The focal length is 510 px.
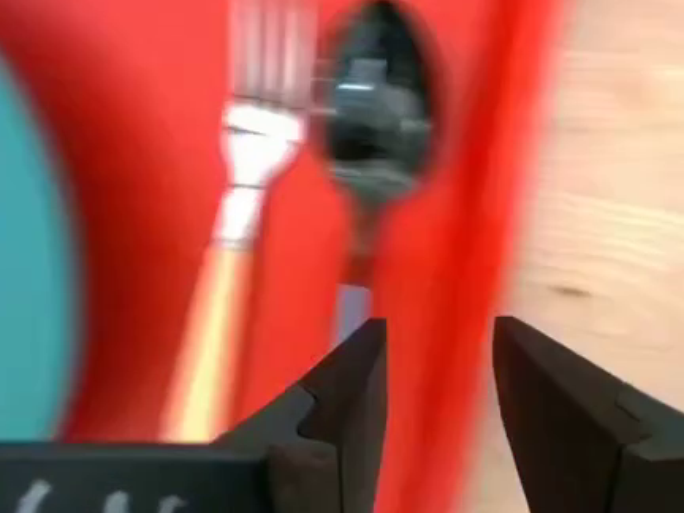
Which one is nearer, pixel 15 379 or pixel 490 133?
pixel 490 133

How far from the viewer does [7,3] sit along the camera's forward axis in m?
0.199

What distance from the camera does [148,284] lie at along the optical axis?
202mm

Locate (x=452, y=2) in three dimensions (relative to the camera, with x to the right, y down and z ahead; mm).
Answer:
(37, -84, 164)

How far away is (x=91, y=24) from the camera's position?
7.61 inches

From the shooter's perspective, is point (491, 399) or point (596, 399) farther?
point (491, 399)

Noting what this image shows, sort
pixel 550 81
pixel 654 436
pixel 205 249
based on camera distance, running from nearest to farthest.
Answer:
1. pixel 654 436
2. pixel 550 81
3. pixel 205 249

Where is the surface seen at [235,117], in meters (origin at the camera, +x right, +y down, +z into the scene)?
(-0.038, -0.050, 0.186)

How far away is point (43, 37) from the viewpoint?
0.198 m

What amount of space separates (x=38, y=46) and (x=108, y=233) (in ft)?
0.242

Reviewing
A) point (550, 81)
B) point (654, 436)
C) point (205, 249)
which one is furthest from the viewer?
point (205, 249)

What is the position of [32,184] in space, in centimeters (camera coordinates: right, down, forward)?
(-11.1, -2.6, 19.3)

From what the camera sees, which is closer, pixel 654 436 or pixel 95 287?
pixel 654 436

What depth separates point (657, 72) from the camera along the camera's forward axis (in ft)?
0.506

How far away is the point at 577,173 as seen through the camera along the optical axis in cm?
16.4

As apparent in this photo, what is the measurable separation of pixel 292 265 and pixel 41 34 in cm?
12.7

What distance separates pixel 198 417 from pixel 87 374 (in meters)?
0.050

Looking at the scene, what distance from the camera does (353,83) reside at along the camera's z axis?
0.165m

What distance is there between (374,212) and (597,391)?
120mm

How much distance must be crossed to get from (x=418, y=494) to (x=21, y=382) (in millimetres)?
159

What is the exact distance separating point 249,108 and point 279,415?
14.2 centimetres

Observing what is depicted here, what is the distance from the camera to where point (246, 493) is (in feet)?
0.118

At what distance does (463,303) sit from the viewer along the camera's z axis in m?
0.177
